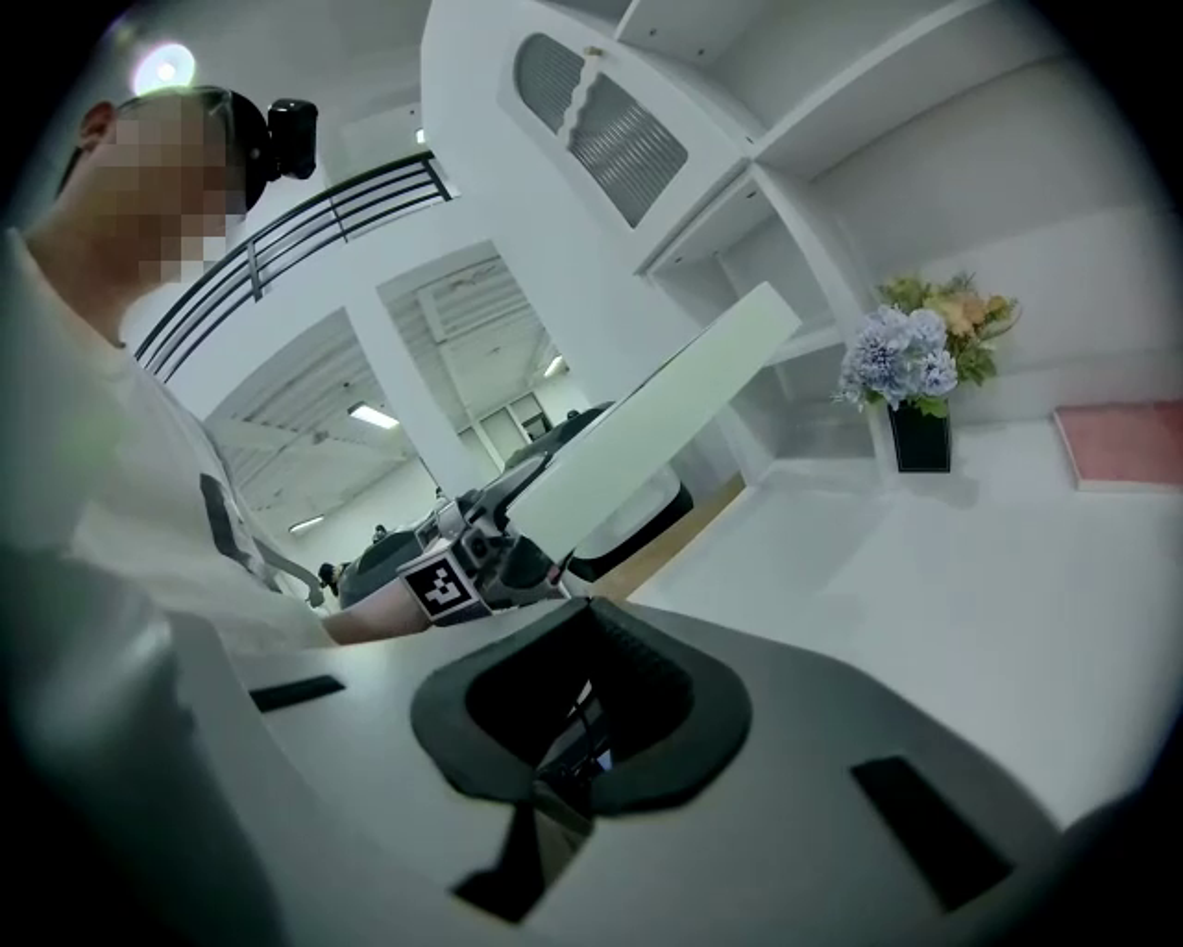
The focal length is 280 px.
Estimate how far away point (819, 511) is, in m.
0.367
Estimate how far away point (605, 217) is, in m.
0.436
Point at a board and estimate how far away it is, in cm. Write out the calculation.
Location: (647, 428)
Opposite edges: (631, 394), (681, 446)
Size in the image = √((681 - 631)² + (446 - 394)²) = 72 px
Real size ≈ 5.8 cm
Distance = focal length · real size / size in the image = 280 · 5.8 / 72 = 22.6 cm
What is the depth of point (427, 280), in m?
1.488
